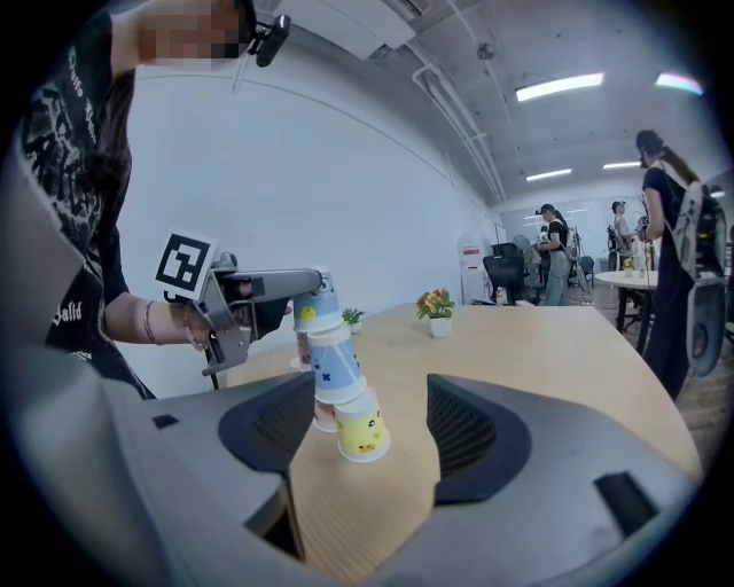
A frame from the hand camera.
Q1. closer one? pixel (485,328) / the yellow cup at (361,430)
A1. the yellow cup at (361,430)

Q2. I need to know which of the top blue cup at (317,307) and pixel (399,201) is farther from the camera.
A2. pixel (399,201)

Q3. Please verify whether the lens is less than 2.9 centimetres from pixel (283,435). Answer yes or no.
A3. no

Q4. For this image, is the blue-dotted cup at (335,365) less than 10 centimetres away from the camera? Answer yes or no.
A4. no

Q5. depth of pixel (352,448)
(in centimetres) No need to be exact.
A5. 17 centimetres

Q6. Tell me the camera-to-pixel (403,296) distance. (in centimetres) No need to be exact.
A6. 121 centimetres

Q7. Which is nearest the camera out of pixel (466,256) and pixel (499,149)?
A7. pixel (466,256)

